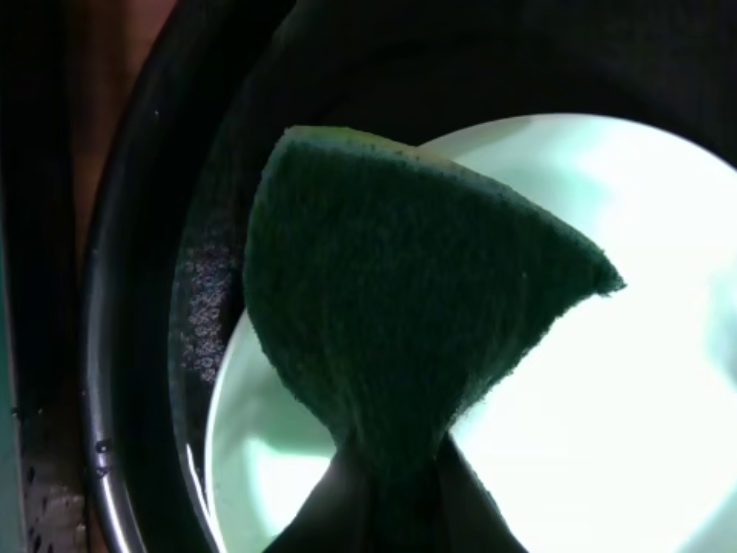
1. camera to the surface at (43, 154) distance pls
It's about 11.6 centimeters away.
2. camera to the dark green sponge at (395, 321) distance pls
It's about 8.0 centimeters away.
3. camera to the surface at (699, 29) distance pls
It's about 13.9 centimeters away.
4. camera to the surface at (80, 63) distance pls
It's about 12.6 centimeters away.
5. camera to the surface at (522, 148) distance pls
It's about 13.3 centimeters away.
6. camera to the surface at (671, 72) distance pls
It's about 14.1 centimeters away.
